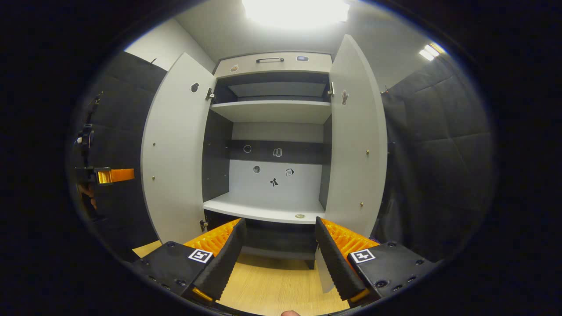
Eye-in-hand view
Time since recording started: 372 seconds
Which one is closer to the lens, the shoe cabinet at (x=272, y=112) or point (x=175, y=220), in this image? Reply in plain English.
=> When the shoe cabinet at (x=272, y=112) and point (x=175, y=220) are compared by distance to the camera, the closer is point (x=175, y=220).
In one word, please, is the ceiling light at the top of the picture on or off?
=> On
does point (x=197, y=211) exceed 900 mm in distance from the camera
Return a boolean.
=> False
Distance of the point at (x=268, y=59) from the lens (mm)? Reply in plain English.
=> The photo places the point at (x=268, y=59) at a depth of 435 mm.
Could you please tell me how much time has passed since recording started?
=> 372 seconds
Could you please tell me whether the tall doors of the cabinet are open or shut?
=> They are open.
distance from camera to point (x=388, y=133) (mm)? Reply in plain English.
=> From the viewpoint of this photo, point (x=388, y=133) is 796 mm away.
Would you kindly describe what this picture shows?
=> A fisheye view shows a pale cabinet with its doors open and shelves inside, with black and orange gripper fingers in the foreground and dark coverings on the walls to either side.
